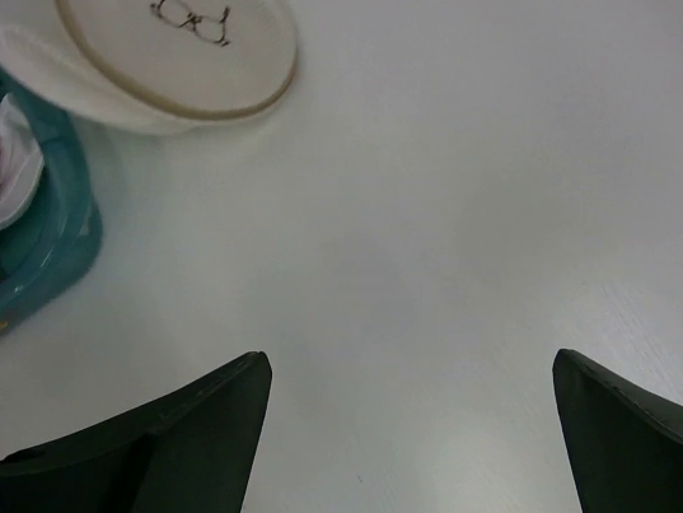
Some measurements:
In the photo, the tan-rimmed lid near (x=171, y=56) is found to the left of the gripper.
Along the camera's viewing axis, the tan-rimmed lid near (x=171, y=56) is 354 mm out.
